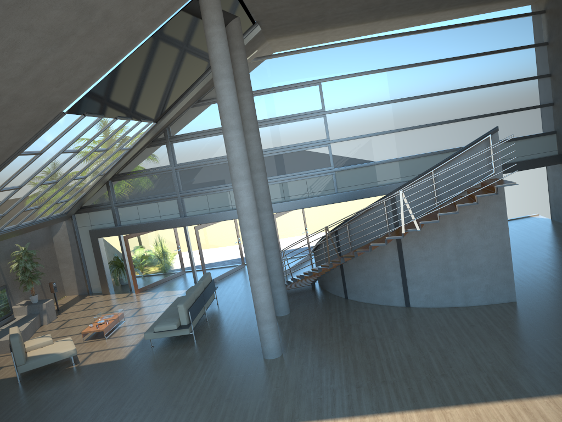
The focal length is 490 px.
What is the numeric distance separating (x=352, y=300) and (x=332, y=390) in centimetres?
429

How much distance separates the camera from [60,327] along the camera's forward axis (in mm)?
13740

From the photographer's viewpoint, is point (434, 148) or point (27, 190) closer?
point (27, 190)

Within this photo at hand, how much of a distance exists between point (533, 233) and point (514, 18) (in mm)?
6655

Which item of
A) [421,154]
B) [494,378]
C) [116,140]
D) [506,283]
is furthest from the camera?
[421,154]

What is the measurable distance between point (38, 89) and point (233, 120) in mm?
3172

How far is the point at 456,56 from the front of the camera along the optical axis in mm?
14874

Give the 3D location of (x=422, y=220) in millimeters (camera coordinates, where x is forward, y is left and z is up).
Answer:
(9295, -2699, -173)

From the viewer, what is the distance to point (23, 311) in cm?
1438

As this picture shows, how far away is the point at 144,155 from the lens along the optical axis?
619 inches

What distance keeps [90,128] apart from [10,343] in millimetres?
4776

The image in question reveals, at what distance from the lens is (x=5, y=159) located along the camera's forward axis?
29.9 feet

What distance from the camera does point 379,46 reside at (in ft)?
48.4

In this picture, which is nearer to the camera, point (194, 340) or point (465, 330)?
point (465, 330)

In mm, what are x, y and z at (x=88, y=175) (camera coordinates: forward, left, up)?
(13837, 5469, 1022)

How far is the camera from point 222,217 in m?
15.3

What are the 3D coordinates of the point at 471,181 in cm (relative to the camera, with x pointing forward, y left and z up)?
(987, -387, 60)

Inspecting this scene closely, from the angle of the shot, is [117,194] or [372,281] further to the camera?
[117,194]

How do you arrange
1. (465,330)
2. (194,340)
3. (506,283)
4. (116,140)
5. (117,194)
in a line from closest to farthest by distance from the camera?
1. (465,330)
2. (506,283)
3. (194,340)
4. (116,140)
5. (117,194)

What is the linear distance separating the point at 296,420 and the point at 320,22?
34.0 feet

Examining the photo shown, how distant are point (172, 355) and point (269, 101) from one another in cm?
809

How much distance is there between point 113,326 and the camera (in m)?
12.6

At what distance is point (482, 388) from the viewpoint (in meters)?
7.14
